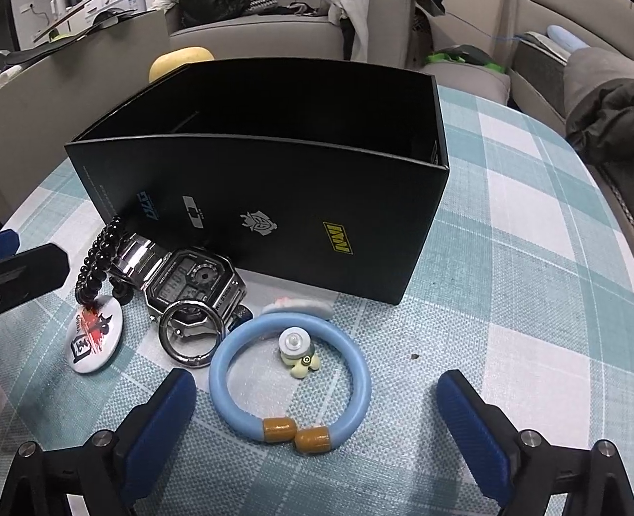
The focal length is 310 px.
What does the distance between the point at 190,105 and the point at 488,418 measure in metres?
0.252

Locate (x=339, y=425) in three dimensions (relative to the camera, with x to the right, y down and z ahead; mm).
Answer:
(8, 58, 96)

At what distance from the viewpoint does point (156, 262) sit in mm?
135

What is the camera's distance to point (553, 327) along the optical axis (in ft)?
0.413

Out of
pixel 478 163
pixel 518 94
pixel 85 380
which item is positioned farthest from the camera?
pixel 518 94

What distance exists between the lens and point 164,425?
0.076 m

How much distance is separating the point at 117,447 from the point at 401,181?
110 mm

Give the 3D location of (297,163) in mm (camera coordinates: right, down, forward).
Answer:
(-6, -30, 94)

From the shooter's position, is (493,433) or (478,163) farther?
(478,163)

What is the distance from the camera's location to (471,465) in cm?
6.9

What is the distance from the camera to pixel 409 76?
0.155 meters

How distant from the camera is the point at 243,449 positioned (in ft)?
0.311

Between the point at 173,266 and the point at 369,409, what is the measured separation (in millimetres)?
105

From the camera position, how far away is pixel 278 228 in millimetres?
119

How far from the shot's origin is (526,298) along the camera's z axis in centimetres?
13.8

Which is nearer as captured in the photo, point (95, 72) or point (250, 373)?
point (250, 373)

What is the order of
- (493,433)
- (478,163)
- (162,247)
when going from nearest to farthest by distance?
(493,433)
(162,247)
(478,163)

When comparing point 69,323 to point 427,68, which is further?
point 427,68

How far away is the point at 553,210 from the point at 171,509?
0.301 metres

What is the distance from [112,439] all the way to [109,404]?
58mm

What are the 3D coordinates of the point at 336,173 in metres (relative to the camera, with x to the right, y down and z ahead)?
(0.006, -0.026, 0.093)

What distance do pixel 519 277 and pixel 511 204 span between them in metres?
0.071

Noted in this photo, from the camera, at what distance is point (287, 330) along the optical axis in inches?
4.59
